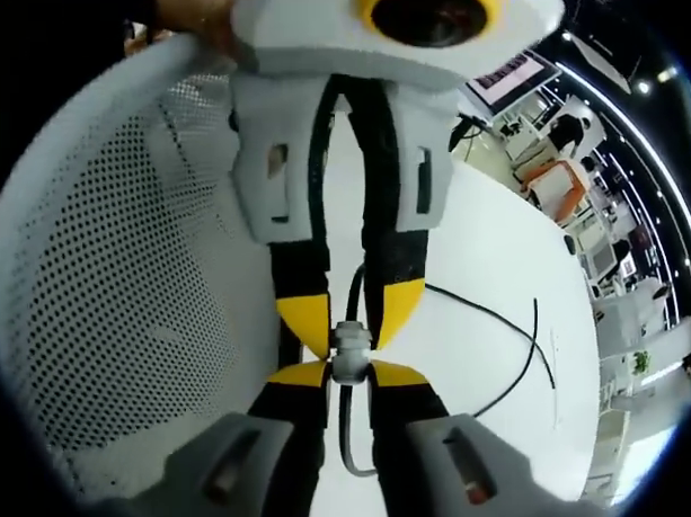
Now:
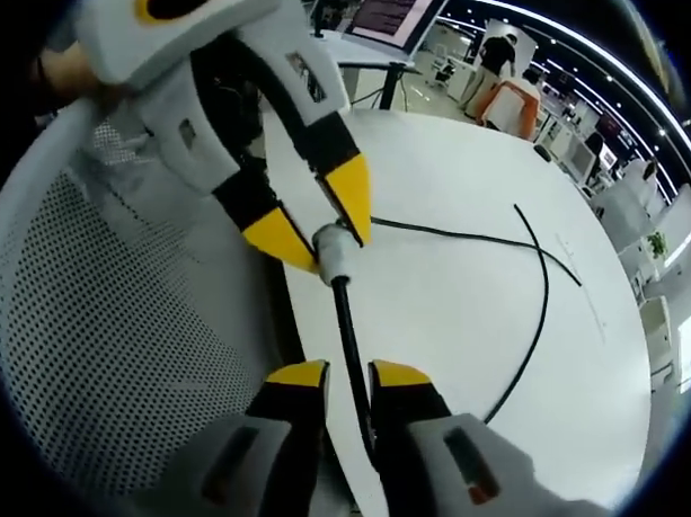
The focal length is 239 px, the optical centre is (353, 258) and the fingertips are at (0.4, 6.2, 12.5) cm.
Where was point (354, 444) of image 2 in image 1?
[334, 454]
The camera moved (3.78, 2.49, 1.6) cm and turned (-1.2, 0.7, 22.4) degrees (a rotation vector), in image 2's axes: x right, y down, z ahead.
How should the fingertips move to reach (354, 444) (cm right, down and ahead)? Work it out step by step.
In image 1: (334, 454)
Lens distortion: too large to triangulate
Estimated depth ≈ 16.5 cm
Right of the camera ≈ 0.1 cm
Down from the camera ≈ 16.6 cm
From the fingertips = (right, down, depth) − fingertips = (0.1, 16.6, 16.5) − (0.4, 6.2, 12.5) = (-0.3, 10.4, 4.0) cm
Would closing now pinch that exact spot? no
